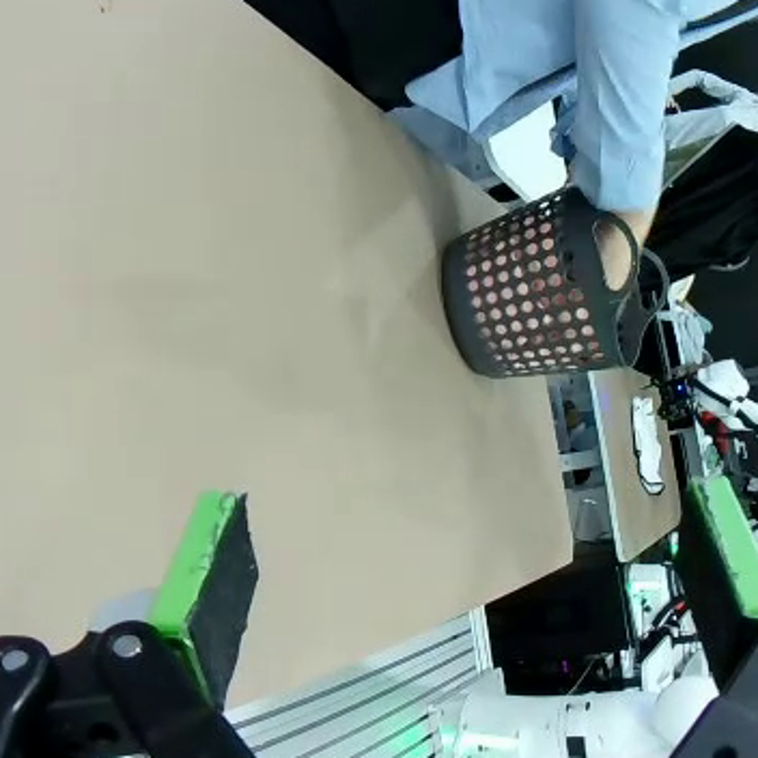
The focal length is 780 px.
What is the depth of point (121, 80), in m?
0.509
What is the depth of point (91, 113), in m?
0.474
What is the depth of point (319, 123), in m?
0.771
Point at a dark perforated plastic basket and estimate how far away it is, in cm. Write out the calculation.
Pixel: (530, 306)
Endpoints: (527, 205), (560, 372)
Size in pixels = √((560 - 527)² + (372 - 205)²) = 170 px
Actual size ≈ 20.7 cm
Distance = focal length × actual size / size in pixels = 780 × 20.7 / 170 = 95.0 cm
